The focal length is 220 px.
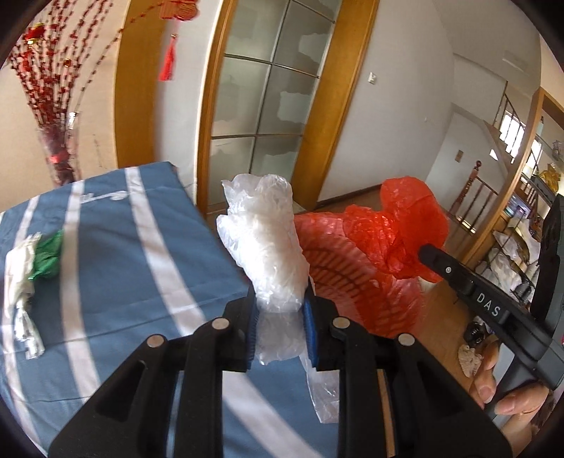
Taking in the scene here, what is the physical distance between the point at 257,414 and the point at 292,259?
0.469 ft

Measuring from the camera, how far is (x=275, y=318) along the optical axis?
0.097 meters

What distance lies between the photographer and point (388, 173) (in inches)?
101.71

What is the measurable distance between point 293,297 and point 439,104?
417.2 centimetres

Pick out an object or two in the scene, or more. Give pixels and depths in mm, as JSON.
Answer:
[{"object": "worktop", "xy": [141, 246], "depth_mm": 237}, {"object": "bin", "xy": [337, 268], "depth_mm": 457}]

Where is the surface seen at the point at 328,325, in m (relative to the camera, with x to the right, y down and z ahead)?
(0.018, 0.037, 0.077)

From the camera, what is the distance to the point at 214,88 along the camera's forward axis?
70.4 cm

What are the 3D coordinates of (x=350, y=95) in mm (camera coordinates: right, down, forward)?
(473, -910, 1206)

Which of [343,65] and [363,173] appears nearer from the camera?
[343,65]

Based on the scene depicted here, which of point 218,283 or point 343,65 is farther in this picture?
point 343,65

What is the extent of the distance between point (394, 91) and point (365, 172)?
923mm

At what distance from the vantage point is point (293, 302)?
9.6 centimetres

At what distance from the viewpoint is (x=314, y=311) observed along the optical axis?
8.5cm

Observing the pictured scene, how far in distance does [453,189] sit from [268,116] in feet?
14.818

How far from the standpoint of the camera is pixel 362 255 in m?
0.414

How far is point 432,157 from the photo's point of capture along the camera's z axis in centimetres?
399.6

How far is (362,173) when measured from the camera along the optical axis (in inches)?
81.06
